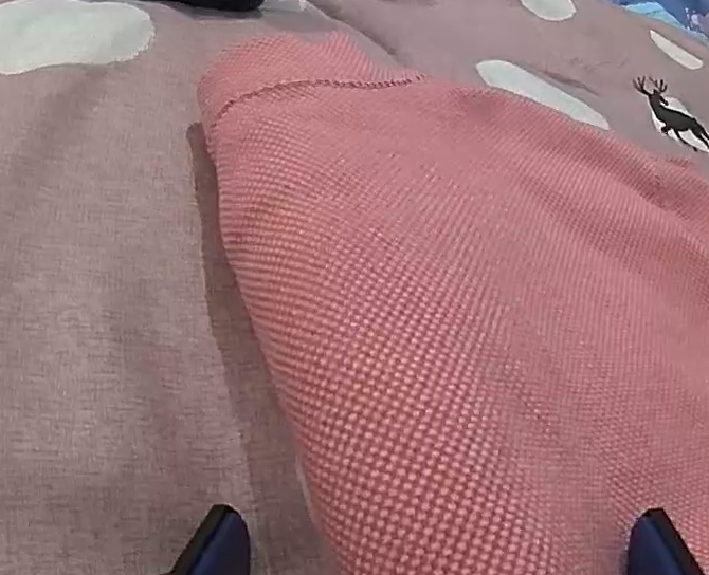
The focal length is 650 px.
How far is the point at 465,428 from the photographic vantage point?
0.326 ft

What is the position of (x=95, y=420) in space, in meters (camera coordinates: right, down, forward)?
(-0.044, 0.021, 0.100)

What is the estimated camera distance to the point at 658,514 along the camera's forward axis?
9.8 centimetres

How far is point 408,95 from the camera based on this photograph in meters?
0.180

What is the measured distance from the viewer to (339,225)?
12.8 centimetres

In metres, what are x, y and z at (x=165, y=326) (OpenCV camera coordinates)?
(-0.036, 0.007, 0.119)

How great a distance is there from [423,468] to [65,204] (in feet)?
0.310

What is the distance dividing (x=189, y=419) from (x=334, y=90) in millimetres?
98

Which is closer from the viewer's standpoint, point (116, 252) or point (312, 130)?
point (116, 252)

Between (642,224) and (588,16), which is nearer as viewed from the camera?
(642,224)

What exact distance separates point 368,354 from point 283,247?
0.102 feet

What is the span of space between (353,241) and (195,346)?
0.036 meters

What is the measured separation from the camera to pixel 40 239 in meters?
0.122

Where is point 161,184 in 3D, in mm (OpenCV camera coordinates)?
(-46, -25, 146)

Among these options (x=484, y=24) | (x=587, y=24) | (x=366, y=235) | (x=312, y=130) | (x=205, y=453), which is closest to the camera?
(x=205, y=453)

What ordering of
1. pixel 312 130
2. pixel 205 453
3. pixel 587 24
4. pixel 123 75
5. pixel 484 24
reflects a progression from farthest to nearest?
pixel 587 24 → pixel 484 24 → pixel 123 75 → pixel 312 130 → pixel 205 453

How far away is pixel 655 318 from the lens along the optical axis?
0.507ft

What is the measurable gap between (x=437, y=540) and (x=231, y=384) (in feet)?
0.160

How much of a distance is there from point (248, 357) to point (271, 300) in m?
0.012

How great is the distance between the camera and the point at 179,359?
11.6cm

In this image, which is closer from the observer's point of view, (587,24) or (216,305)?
(216,305)

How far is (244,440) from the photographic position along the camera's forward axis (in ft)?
0.360

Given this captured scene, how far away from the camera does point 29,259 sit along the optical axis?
0.117m
